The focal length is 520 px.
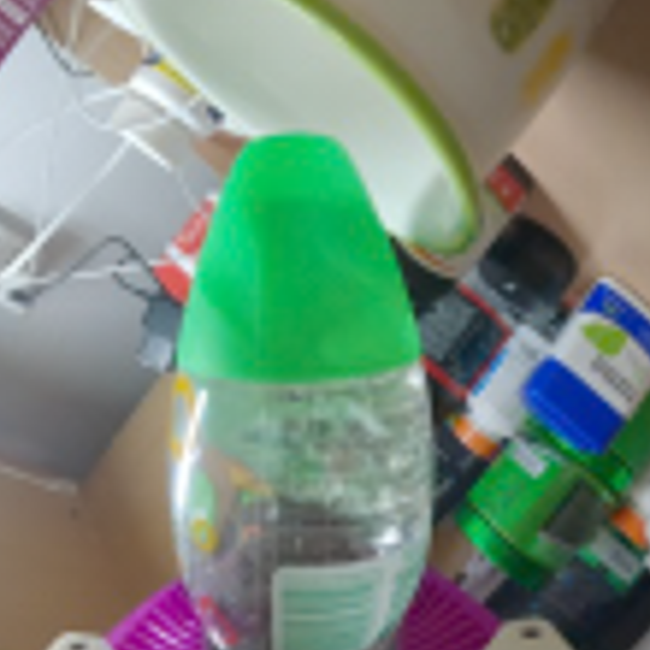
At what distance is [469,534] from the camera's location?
31.2cm

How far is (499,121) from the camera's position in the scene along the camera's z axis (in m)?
0.083

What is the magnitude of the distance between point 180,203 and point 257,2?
0.493m

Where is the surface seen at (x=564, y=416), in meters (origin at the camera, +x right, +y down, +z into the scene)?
(0.127, 0.047, 0.249)

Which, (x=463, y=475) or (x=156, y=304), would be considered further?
(x=463, y=475)

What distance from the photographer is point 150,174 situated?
0.549m

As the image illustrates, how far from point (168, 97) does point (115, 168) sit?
12.42 inches

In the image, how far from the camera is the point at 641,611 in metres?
0.492

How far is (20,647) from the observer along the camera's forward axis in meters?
0.272

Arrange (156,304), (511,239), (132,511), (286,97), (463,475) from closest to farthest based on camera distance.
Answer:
(286,97) → (511,239) → (156,304) → (132,511) → (463,475)

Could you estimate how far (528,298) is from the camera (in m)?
0.295

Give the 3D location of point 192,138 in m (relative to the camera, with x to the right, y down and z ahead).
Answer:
(-0.073, -0.105, 0.271)

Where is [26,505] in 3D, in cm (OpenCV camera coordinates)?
(-29.9, 17.8, 43.4)

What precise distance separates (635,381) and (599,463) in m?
0.079

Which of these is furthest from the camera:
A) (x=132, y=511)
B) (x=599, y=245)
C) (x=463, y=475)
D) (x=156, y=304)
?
(x=463, y=475)

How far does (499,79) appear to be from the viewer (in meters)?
0.076

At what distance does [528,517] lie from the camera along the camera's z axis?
0.962ft

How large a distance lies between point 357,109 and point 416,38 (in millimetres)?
81

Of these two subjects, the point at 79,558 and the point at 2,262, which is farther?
the point at 2,262

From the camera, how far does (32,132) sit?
0.448 m

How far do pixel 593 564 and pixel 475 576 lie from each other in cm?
18.3

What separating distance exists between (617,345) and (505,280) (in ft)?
0.258

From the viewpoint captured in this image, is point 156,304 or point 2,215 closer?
point 156,304
